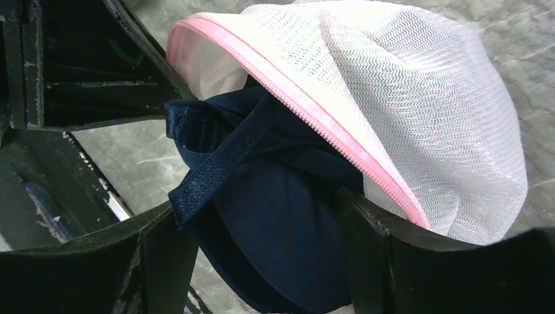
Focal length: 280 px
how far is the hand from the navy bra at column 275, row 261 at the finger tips 35 mm.
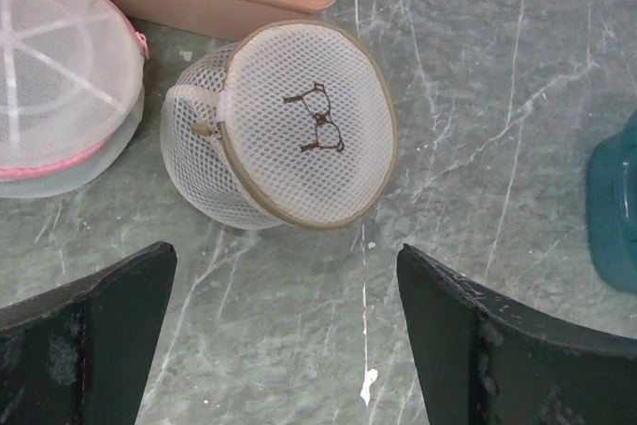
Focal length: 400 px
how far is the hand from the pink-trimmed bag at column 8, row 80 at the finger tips 207 mm.
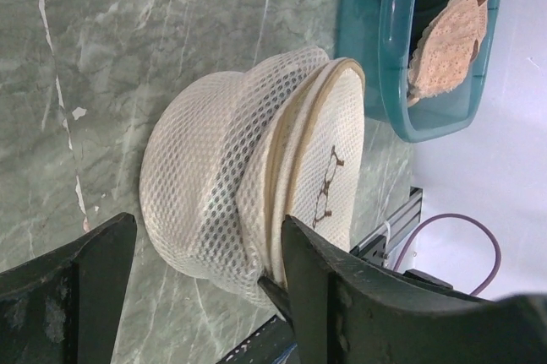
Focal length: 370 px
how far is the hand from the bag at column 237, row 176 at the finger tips 51 mm.
